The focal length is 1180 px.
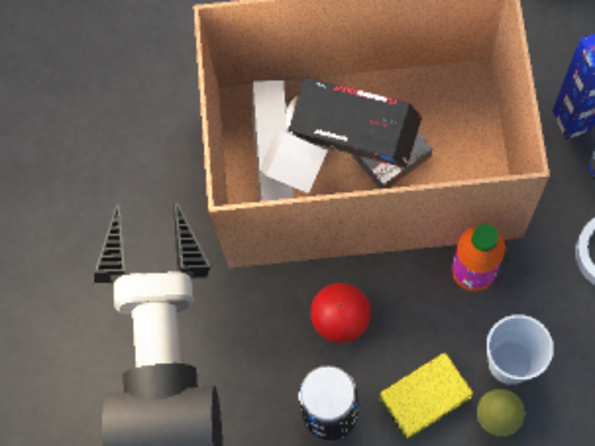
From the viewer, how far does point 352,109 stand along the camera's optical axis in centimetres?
138.2

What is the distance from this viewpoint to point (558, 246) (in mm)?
1517

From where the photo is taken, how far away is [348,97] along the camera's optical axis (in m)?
1.39

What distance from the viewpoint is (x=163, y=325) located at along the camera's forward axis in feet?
4.07

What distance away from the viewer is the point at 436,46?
5.097ft

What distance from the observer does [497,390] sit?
55.92 inches

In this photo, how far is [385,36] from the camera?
4.968 feet

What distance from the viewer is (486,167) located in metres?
1.55

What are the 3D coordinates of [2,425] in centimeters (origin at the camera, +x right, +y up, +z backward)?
(-37.1, -25.4, -147.6)

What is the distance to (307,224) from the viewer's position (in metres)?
1.40
